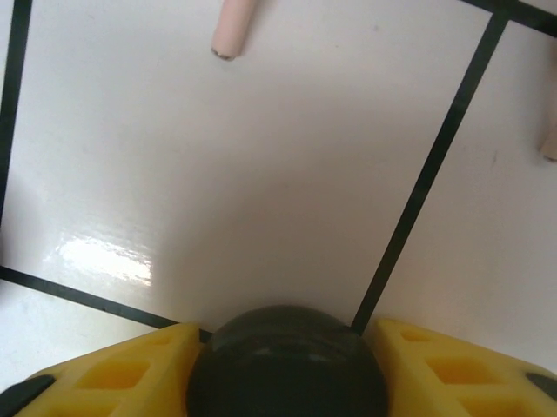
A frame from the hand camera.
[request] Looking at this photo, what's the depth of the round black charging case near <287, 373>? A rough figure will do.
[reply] 7 centimeters
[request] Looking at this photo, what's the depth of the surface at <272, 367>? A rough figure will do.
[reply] 7 centimeters
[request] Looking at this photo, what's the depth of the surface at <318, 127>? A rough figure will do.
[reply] 8 centimeters
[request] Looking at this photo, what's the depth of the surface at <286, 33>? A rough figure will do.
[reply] 7 centimeters
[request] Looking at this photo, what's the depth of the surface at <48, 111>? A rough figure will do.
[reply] 8 centimeters
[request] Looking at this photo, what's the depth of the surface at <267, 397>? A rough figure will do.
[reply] 7 centimeters
